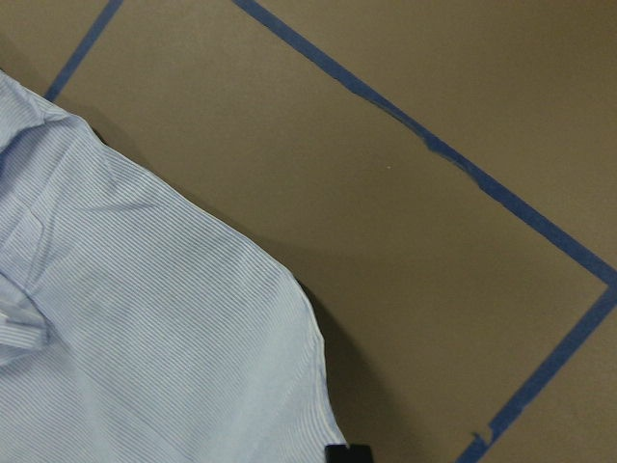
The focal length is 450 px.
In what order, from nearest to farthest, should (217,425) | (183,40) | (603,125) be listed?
1. (603,125)
2. (217,425)
3. (183,40)

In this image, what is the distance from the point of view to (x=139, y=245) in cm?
32.4

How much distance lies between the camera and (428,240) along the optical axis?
0.949 ft

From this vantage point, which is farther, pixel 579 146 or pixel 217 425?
pixel 217 425

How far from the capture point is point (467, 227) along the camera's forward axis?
0.935ft

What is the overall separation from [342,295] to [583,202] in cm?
16.0

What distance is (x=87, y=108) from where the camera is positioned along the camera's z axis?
34.2 cm

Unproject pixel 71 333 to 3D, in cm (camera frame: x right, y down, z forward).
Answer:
(-17.4, 7.5, 32.6)

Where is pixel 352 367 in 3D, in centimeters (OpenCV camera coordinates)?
(2.8, 9.1, 29.5)

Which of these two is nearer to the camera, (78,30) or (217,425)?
(217,425)

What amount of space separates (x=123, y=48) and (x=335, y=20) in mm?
162

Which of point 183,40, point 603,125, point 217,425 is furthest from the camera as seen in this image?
point 183,40

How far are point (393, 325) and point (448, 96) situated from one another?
153 millimetres

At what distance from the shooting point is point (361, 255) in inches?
11.70

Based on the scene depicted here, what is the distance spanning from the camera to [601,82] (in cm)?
27.3

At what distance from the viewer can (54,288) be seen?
33.3cm

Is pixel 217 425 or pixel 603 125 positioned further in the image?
pixel 217 425

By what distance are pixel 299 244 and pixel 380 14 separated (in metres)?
0.165

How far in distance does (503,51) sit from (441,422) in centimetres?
24.0

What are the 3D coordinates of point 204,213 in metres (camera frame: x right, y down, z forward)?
(-0.075, -0.012, 0.319)

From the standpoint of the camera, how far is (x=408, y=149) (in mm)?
294

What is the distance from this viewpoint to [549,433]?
271 mm
